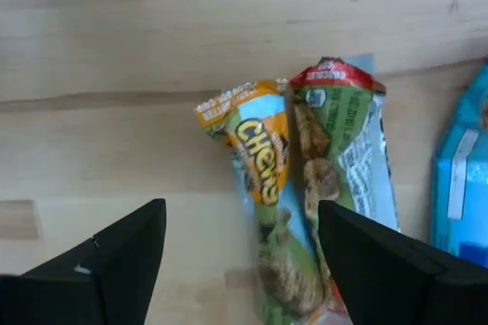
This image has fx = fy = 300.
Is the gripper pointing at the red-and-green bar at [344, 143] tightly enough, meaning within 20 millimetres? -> no
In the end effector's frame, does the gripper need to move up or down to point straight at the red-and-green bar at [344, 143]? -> up
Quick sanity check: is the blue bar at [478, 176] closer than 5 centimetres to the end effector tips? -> no
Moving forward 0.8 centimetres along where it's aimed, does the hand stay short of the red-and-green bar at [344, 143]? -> yes
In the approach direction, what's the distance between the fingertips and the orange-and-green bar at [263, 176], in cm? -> 1.4
